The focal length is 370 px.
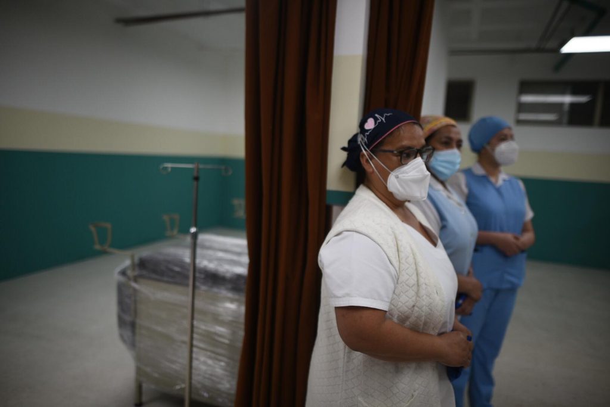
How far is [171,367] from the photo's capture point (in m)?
2.06

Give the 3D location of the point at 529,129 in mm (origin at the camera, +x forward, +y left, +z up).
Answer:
(5707, -3416, 1134)

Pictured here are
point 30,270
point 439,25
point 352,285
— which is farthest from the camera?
point 30,270

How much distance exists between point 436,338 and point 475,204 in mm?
1174

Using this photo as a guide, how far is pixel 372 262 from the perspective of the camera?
0.94m

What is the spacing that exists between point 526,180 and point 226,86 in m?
5.16

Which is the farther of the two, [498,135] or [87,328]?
[87,328]

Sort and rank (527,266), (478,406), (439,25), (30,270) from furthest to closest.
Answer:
(527,266)
(30,270)
(439,25)
(478,406)

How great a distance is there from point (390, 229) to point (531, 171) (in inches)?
225

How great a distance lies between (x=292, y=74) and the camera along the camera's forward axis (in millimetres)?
1425

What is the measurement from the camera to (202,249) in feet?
7.91

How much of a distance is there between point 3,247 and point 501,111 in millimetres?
6617

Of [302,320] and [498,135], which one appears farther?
[498,135]

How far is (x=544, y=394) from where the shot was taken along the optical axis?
247cm

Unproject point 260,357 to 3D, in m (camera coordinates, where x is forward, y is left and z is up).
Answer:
(1.53, 0.18, -0.63)

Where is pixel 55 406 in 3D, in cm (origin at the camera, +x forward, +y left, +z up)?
(208, 139, -112)

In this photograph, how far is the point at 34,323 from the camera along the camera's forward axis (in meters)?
2.98

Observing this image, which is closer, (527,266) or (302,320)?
(302,320)

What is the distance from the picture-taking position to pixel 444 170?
5.49 feet

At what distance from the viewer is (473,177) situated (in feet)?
6.75

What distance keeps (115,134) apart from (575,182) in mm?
6463

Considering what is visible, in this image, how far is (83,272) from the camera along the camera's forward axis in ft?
13.6

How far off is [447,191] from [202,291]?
1.33 metres
